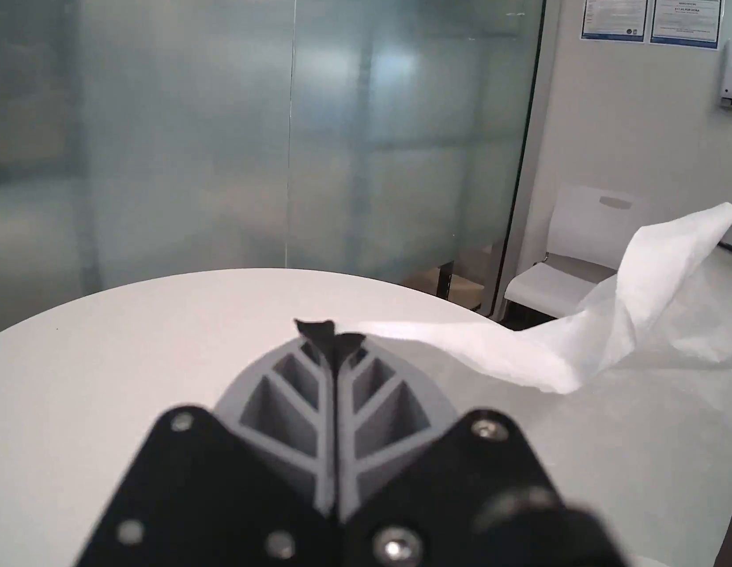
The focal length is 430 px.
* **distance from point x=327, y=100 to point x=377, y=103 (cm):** 20.0
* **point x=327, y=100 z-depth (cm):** 103.3
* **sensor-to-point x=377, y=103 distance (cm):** 117.3
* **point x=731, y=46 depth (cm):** 137.1
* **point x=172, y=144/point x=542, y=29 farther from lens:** point x=542, y=29
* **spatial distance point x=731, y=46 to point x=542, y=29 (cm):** 81.3
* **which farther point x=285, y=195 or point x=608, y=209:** point x=608, y=209
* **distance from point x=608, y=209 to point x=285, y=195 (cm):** 150.1
